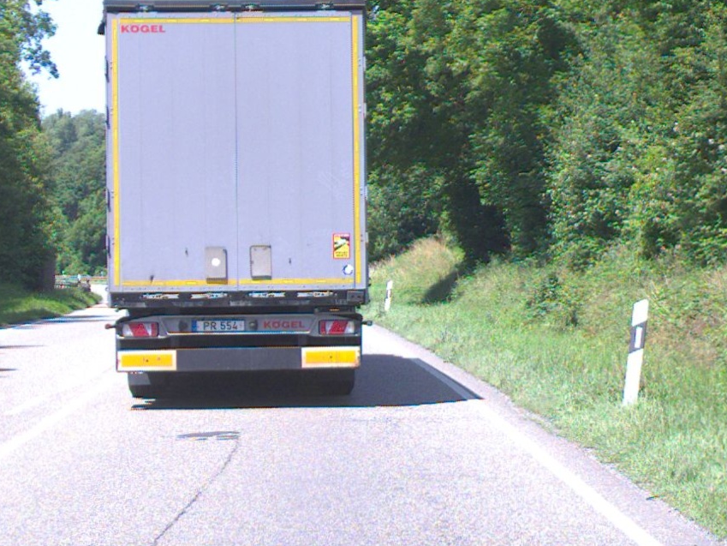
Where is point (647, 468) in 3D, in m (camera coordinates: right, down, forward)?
(1.99, 1.36, 20.55)

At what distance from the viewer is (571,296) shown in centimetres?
6279

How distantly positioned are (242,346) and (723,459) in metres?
10.4

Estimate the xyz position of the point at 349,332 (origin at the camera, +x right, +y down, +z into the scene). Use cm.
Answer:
(-13, 56, 2779)

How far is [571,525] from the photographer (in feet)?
54.1

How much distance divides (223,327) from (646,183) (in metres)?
33.3

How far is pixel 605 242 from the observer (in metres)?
64.4

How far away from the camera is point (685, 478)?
1930 centimetres

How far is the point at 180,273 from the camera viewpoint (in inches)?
1094

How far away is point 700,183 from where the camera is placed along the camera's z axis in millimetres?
54386

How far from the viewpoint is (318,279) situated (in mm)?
27982

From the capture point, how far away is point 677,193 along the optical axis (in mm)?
54954

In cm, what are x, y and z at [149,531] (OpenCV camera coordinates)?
(-118, 141, 1616)

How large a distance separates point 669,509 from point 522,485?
1927mm

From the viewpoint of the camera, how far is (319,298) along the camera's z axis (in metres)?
27.9

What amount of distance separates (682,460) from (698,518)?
3221 mm

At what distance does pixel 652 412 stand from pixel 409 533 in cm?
839

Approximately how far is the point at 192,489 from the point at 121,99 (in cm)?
926
